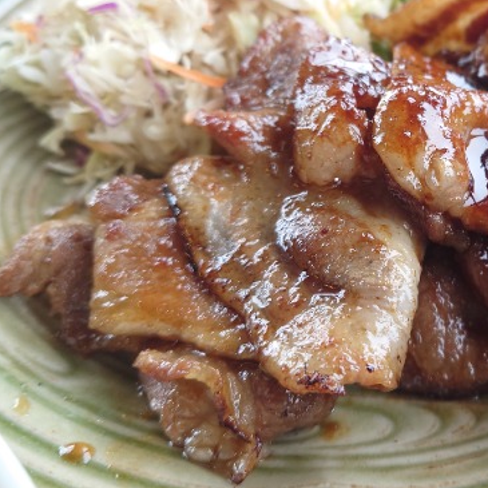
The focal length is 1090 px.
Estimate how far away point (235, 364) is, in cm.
23.1
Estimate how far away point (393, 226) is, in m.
0.237
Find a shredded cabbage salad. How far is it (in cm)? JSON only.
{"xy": [178, 22], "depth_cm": 32.5}
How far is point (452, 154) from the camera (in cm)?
23.3
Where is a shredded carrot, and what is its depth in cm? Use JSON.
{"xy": [189, 72], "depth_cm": 31.8}
